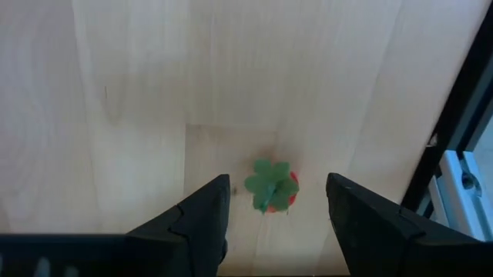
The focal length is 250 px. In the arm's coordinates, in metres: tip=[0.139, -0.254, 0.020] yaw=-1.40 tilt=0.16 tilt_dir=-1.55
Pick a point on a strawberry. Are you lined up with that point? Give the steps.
Strawberry: pixel (273, 185)
Where the gripper would land: (258, 154)
Error right in the image ≈ 0.004 m
Error up in the image ≈ -0.011 m
Image right, in the arm's axes = (cos(yaw), sin(yaw)) = (cos(-1.40), sin(-1.40)) = (0.170, -0.985)
Image up, in the arm's axes = (-sin(yaw), cos(yaw)) = (0.985, 0.170)
Move = error right × image right + error up × image up = 0.004 × (0.170, -0.985) + (-0.011) × (0.985, 0.170) = (-0.010, -0.006) m
Goal = tip + move = (0.139, -0.254) + (-0.010, -0.006) = (0.129, -0.260) m
Distance to move = √((-0.010)² + (-0.006)²) = 0.012 m
Lined up (within 0.02 m)? 0.012 < 0.02, so yes
